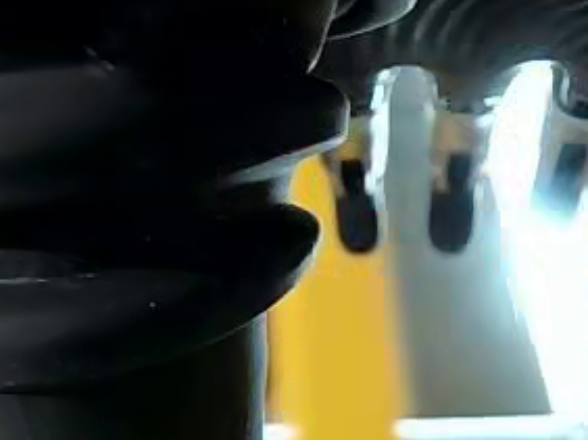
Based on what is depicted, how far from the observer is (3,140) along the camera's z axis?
53 mm

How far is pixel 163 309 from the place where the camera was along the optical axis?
0.061m

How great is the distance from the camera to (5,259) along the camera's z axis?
6.0cm

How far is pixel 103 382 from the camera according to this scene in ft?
0.210

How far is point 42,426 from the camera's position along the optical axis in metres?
0.065

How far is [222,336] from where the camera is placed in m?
0.067

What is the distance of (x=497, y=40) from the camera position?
0.324 feet

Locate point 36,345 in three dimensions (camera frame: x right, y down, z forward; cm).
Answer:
(-2.3, 1.2, 5.9)

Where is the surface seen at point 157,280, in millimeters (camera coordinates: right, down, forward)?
(-13, 6, 62)

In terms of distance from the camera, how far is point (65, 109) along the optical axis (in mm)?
53

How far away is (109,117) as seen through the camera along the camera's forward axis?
54mm

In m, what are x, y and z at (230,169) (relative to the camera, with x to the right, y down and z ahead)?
(-0.006, -0.004, 0.061)
